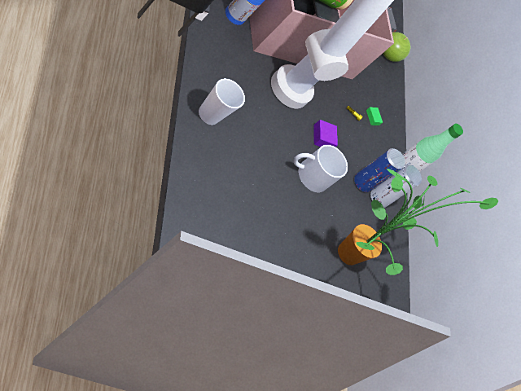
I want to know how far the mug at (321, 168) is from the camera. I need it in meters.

2.25

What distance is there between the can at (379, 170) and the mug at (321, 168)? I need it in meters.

0.16

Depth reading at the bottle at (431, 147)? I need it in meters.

2.37

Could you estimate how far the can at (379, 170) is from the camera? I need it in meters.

2.33

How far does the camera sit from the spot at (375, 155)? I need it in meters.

2.49

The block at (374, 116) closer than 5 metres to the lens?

yes

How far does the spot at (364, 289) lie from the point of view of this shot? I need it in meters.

2.26

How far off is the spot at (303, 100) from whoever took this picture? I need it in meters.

2.38

